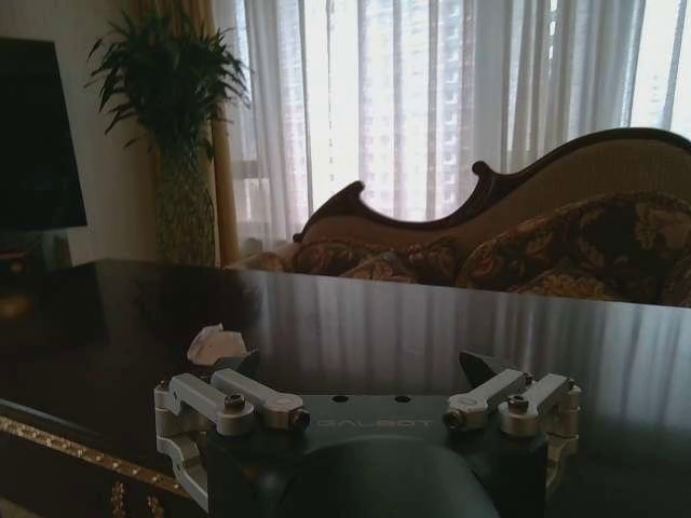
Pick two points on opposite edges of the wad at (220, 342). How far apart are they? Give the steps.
Real size ≈ 5.7 cm
Edges: (187, 352), (242, 336)
Size in the image = √((242 - 187)² + (352 - 336)²) = 57 px
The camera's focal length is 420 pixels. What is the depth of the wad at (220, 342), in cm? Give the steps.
Depth = focal length × real size / size in the image = 420 × 5.7 / 57 = 42.0 cm
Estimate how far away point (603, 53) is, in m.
1.972
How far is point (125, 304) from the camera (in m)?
0.603
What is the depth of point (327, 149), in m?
2.584
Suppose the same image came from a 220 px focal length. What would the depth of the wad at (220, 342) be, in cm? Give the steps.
Depth = focal length × real size / size in the image = 220 × 5.7 / 57 = 22.0 cm
